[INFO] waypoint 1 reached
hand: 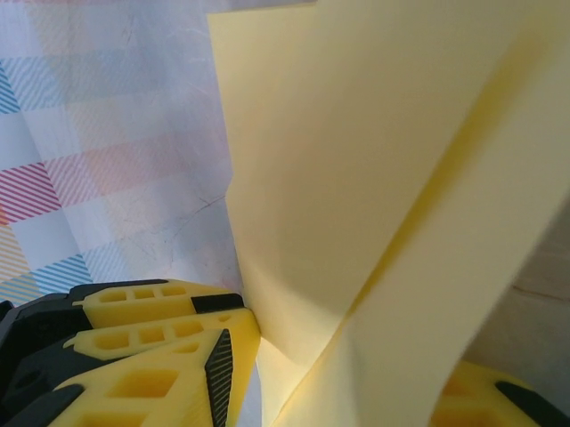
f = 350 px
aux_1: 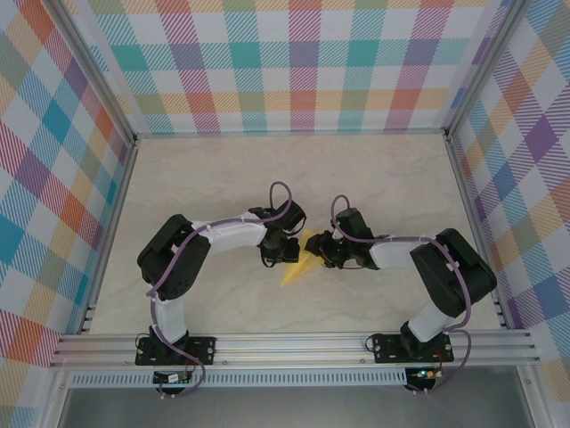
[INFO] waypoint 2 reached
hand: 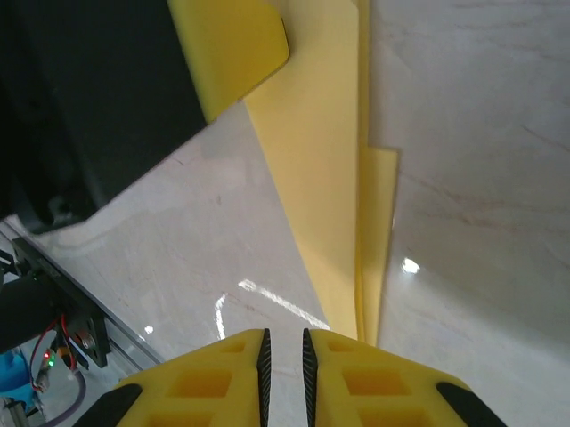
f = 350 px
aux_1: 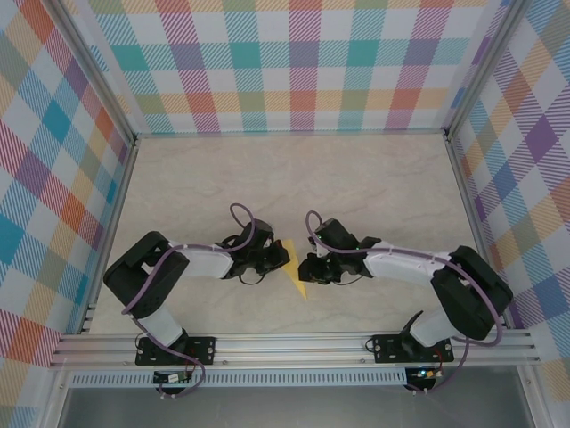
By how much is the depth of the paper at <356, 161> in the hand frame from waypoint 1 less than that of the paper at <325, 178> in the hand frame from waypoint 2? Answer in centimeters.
4.0cm
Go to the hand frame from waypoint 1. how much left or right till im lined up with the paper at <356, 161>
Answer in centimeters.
right by 1.5cm
